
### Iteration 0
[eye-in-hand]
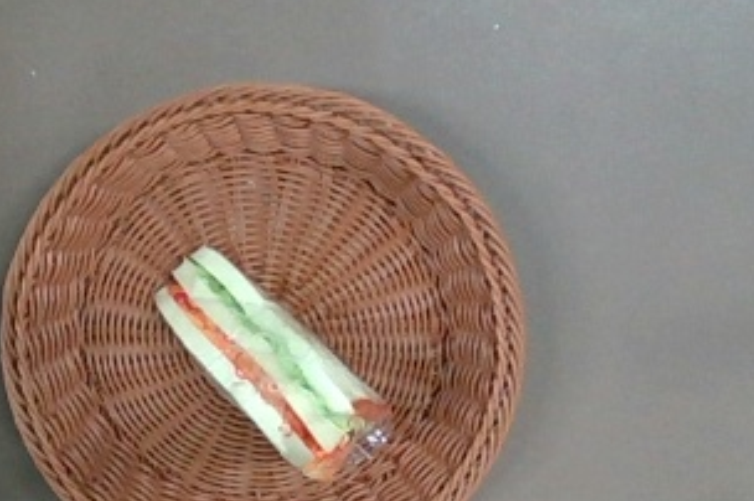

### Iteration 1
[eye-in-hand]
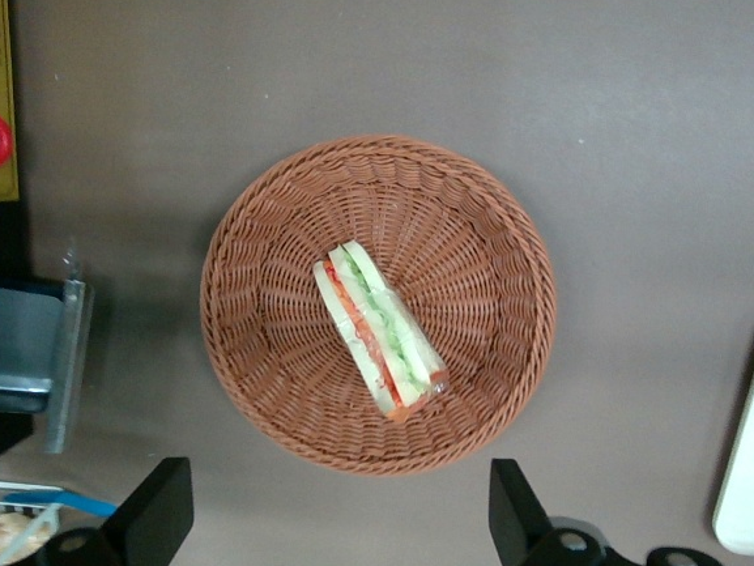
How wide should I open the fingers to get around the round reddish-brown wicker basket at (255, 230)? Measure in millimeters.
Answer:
approximately 291 mm
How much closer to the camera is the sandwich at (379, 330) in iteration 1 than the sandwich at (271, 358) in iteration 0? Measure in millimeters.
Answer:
121 mm
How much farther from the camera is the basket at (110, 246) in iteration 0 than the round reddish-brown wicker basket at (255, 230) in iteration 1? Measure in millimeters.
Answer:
148 mm
